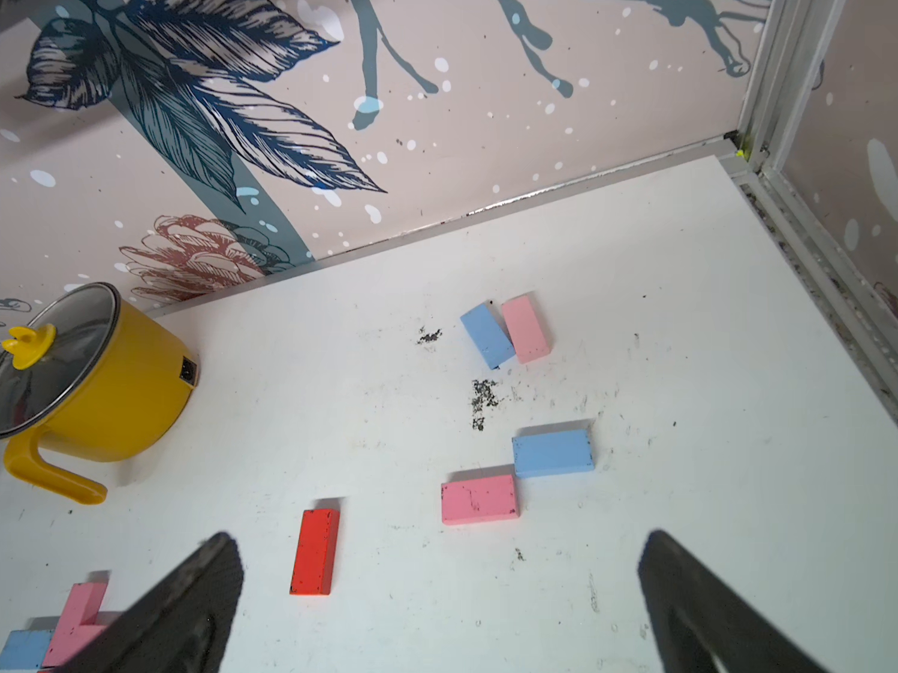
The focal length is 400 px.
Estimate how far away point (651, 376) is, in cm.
34.1
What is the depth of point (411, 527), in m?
0.340
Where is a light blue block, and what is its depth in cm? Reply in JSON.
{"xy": [24, 649], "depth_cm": 38.0}
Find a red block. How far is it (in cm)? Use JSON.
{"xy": [320, 519], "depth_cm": 35.3}
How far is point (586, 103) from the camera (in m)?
0.440
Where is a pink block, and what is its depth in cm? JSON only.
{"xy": [480, 500], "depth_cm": 32.0}
